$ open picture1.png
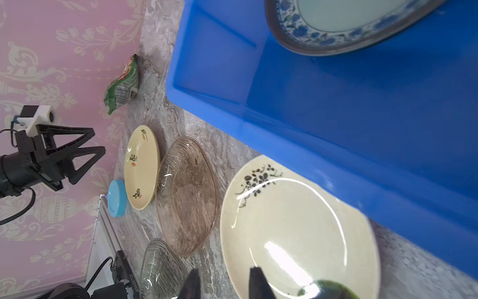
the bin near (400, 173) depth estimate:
0.154 m.
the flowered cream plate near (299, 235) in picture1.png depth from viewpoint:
0.202 m.
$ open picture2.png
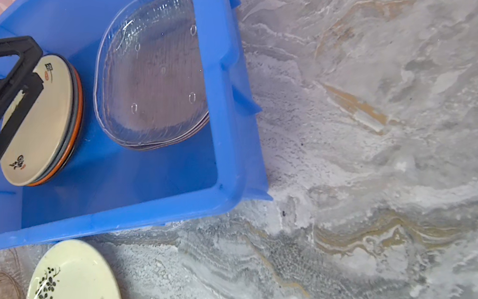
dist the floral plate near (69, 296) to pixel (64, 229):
0.159 m.
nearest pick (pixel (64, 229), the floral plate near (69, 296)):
Pixel (64, 229).
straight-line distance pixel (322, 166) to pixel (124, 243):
0.198 m.
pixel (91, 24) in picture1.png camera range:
0.490 m.
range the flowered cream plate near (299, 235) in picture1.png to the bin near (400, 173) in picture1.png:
0.091 m.
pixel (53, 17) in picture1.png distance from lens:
0.444 m.
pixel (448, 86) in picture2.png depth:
0.229 m.
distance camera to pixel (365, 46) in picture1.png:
0.136 m.
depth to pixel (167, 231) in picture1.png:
0.356 m.
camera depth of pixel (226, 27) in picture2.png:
0.184 m.
